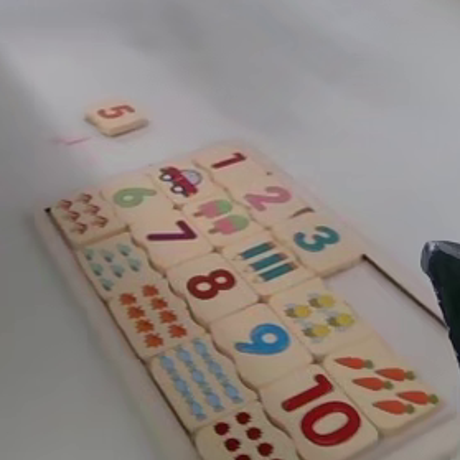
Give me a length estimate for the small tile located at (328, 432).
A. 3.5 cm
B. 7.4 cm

A

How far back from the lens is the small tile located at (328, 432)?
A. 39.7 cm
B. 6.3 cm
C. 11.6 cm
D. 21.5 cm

D

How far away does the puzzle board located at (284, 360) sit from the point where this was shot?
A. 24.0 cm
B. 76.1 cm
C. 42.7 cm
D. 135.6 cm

A

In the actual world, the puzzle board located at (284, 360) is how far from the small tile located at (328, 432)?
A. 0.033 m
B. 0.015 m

A

